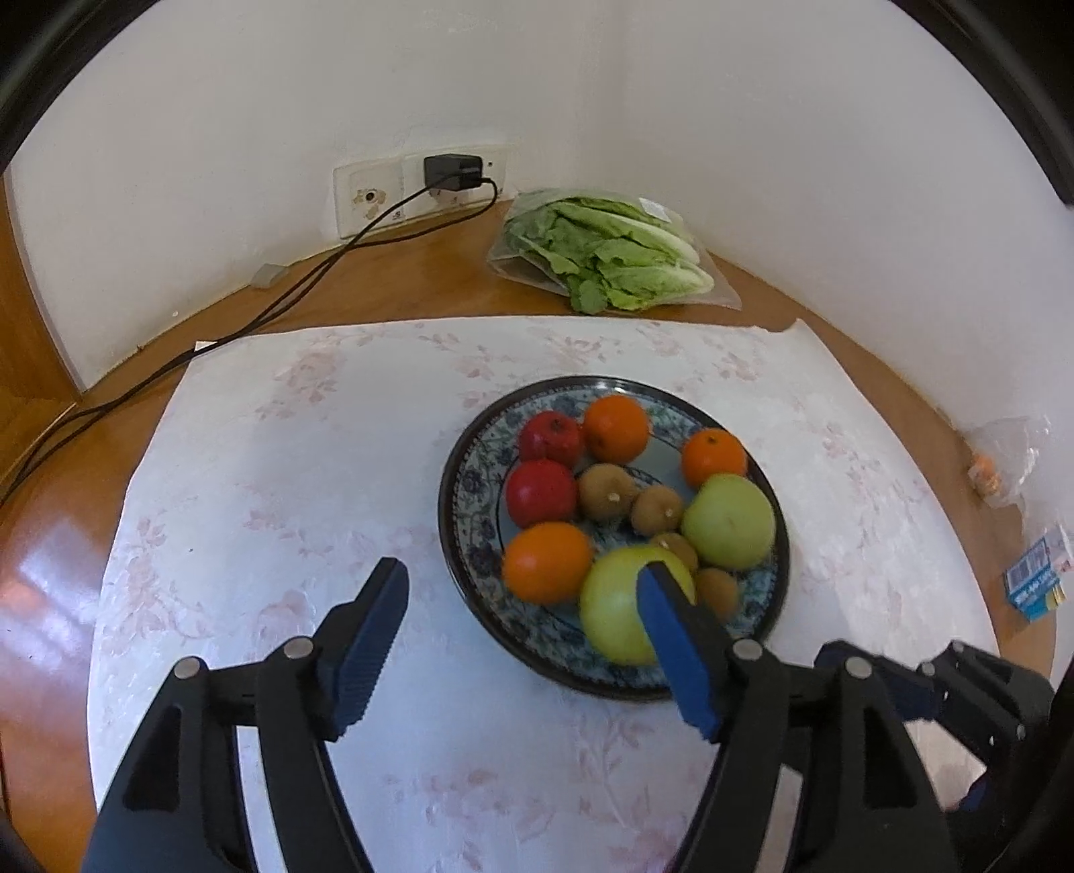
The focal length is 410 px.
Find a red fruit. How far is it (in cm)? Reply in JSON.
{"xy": [542, 492], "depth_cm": 16.7}
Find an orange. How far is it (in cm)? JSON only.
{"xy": [546, 562], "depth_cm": 14.5}
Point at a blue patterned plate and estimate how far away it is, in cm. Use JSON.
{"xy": [546, 638], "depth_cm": 14.9}
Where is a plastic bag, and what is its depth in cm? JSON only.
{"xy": [605, 250], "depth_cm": 32.4}
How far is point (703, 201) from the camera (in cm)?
48.1
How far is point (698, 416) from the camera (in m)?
0.231
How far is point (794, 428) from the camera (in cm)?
26.5
